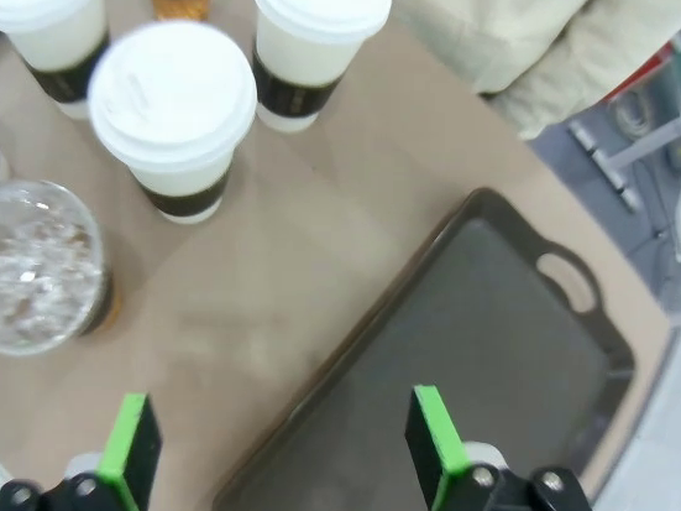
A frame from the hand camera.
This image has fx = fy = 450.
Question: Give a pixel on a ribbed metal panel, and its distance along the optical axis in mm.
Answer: The camera can't see the ribbed metal panel from here.

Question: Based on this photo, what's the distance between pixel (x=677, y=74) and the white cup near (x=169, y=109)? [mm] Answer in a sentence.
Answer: My estimate is 2967 millimeters.

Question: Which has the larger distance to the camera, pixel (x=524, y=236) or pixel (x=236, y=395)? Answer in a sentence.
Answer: Pixel (x=524, y=236) is more distant.

